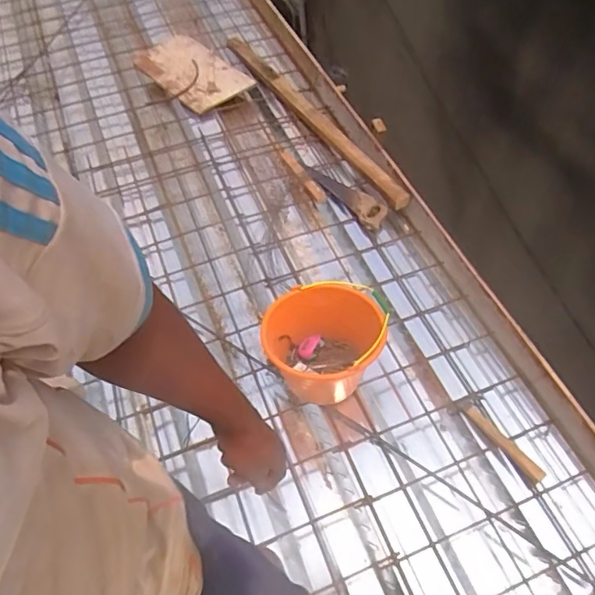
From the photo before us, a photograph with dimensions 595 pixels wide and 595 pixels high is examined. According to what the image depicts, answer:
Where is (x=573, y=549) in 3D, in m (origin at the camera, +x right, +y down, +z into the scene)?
(0.644, 0.585, 1.135)

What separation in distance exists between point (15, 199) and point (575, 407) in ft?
4.526

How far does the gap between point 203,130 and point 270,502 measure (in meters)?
1.492

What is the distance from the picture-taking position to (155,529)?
430 millimetres

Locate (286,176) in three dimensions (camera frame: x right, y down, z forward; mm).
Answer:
(-30, -448, 2005)

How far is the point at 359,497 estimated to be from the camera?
1.294 m

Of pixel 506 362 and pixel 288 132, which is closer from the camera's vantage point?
pixel 506 362

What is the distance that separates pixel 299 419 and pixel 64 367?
3.971ft

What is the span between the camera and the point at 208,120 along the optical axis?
2.193 meters

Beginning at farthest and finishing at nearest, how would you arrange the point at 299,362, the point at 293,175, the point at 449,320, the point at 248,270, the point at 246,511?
1. the point at 293,175
2. the point at 248,270
3. the point at 449,320
4. the point at 299,362
5. the point at 246,511

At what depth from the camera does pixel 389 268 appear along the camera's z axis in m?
1.716

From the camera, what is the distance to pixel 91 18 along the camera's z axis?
2534mm

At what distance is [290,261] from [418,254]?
0.444 metres

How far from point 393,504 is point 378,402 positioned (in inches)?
13.74

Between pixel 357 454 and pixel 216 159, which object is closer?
pixel 357 454

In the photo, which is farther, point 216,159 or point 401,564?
point 216,159

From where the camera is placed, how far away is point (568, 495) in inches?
49.51

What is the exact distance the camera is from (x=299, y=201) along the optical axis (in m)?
1.949

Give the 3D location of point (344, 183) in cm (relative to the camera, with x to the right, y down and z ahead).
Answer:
(18.6, -42.3, 199.3)

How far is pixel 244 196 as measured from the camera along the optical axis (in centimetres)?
194.7

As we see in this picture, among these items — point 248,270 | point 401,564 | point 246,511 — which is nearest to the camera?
point 401,564

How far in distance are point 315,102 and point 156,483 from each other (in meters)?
2.068

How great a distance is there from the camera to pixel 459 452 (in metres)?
1.339
